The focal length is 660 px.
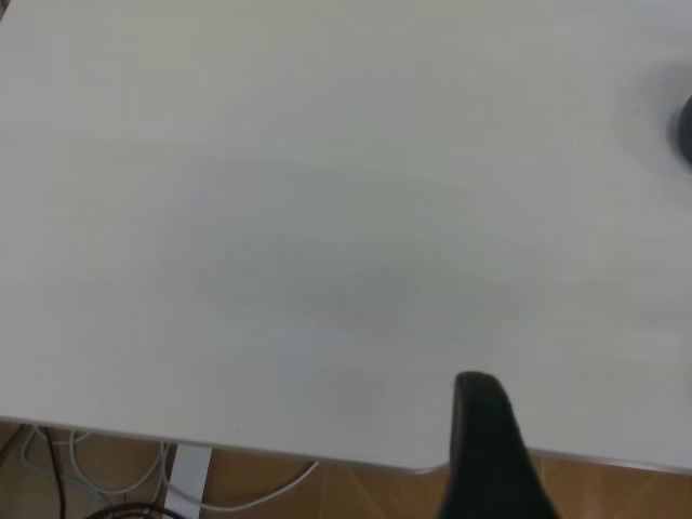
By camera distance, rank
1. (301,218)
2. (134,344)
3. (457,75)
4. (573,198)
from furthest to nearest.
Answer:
(457,75), (573,198), (301,218), (134,344)

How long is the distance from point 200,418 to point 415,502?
1.814ft

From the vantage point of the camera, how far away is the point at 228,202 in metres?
0.473

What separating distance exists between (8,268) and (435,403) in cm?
29.1

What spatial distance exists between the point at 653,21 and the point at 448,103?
0.220 m

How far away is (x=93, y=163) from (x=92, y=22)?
13.3cm

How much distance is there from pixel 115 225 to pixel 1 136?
110 millimetres

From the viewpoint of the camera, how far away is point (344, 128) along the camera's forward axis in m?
0.511

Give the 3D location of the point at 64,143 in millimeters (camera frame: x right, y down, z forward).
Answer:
(-207, -89, 479)

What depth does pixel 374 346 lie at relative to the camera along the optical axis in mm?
440

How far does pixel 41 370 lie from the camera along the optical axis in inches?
16.18

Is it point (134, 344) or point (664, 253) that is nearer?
point (134, 344)

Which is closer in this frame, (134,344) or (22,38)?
(134,344)

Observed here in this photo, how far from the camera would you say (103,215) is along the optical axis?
0.459 meters

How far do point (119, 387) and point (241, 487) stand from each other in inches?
20.00

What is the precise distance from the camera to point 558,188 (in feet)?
1.668

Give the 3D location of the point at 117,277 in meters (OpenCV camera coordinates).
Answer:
(-0.156, 0.007, 0.441)

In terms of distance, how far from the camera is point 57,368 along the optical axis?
41.2 cm

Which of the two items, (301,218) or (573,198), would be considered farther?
(573,198)

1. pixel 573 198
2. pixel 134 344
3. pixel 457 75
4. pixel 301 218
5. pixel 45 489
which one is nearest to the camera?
pixel 134 344

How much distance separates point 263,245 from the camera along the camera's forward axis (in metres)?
0.462

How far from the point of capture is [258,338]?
43.4cm

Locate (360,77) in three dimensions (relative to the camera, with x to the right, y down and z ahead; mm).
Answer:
(6, -153, 534)
